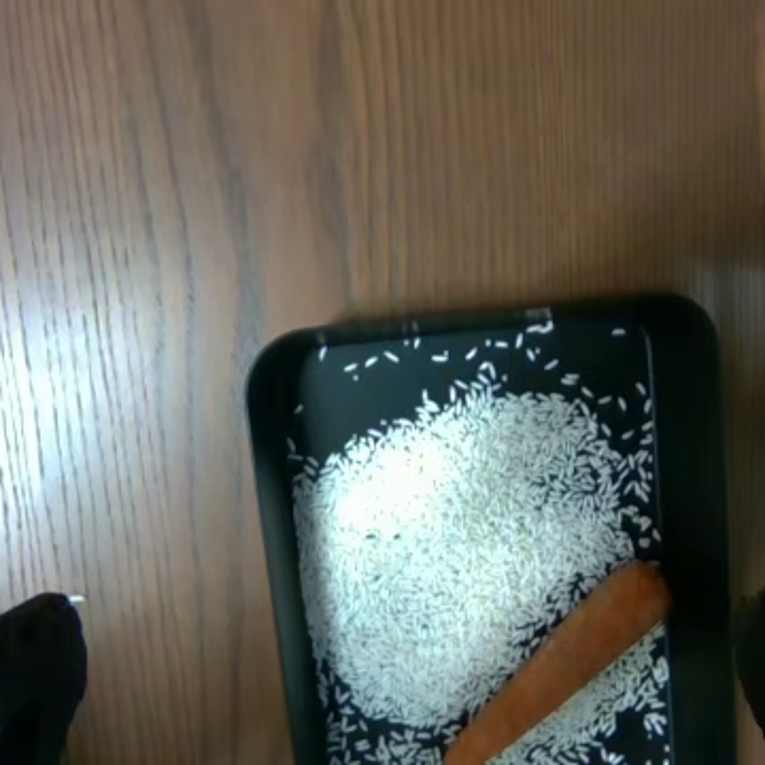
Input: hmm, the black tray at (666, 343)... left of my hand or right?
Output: right
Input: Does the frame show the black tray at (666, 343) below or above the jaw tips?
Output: above
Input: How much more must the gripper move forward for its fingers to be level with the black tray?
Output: 8.3 inches
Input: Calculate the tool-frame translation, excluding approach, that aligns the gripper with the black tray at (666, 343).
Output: right: 4.5 inches; down: 1.8 inches
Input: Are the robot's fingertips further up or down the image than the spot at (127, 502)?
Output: down
